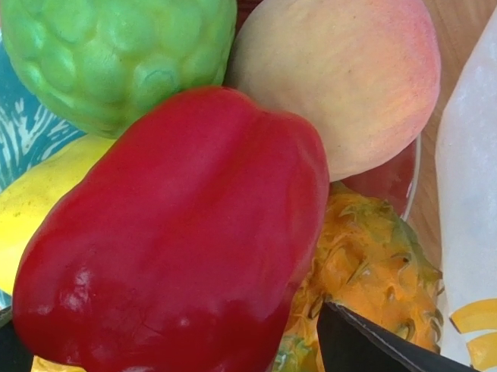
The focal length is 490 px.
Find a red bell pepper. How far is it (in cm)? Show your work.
Pixel: (177, 235)
Endpoints: (56, 204), (293, 294)
Size in the image = √((293 - 56)² + (294 - 204)²) = 254 px
Physical size ≈ 6.4 cm
Distance from the camera = focal length · physical size / size in the image = 490 · 6.4 / 254 = 12.3 cm
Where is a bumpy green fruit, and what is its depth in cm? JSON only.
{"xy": [115, 48], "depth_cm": 13.0}
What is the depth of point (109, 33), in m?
0.128
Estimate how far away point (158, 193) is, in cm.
11.6
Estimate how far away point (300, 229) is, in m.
0.127
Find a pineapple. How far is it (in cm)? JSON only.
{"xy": [366, 269], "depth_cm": 17.4}
